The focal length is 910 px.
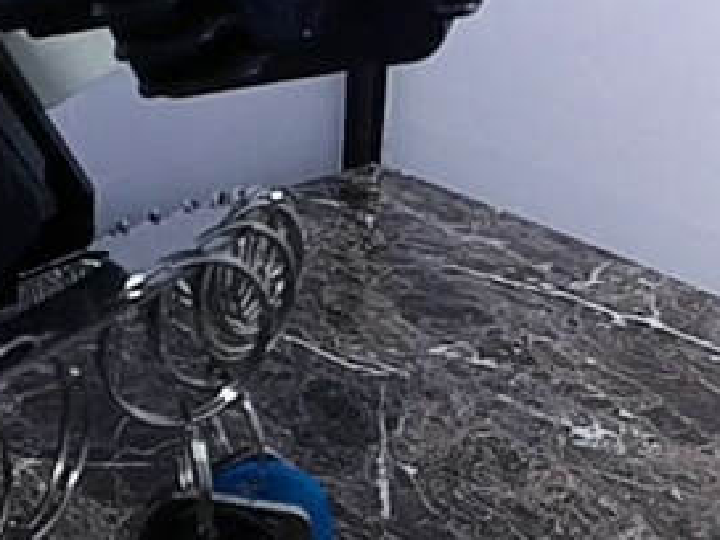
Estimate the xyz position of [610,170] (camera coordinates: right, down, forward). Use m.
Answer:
(0.215, -0.085, 0.757)

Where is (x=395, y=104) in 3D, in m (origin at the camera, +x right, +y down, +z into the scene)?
(0.037, -0.167, 0.913)

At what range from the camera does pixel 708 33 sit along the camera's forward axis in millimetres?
662

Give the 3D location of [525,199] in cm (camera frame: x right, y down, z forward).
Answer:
(15.2, -6.4, 82.7)

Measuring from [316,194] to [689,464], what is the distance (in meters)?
0.442

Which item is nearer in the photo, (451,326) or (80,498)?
(80,498)

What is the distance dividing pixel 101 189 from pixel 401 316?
0.291 metres

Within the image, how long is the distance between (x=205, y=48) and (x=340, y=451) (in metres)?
0.361

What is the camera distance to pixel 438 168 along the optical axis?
35.10 inches

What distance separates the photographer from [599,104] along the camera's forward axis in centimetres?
74.9

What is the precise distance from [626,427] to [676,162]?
292mm

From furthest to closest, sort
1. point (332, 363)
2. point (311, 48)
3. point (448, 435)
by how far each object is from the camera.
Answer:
point (332, 363), point (448, 435), point (311, 48)

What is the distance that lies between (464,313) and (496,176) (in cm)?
26.3

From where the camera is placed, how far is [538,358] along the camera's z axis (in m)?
0.566

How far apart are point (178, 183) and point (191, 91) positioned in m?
0.681

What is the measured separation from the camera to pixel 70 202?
0.554 ft

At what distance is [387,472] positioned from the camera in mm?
451

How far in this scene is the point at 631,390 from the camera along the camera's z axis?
54.0 cm

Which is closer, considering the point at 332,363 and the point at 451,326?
the point at 332,363

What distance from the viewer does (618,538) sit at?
41.4cm

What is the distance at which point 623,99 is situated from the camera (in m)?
0.730

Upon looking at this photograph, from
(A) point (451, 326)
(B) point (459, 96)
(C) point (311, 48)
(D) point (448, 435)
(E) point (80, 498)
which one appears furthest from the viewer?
(B) point (459, 96)

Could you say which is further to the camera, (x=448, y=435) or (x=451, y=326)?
(x=451, y=326)
